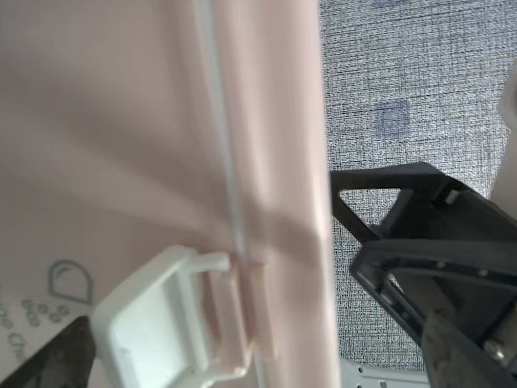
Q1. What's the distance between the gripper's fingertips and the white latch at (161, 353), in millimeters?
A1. Approx. 26 mm.

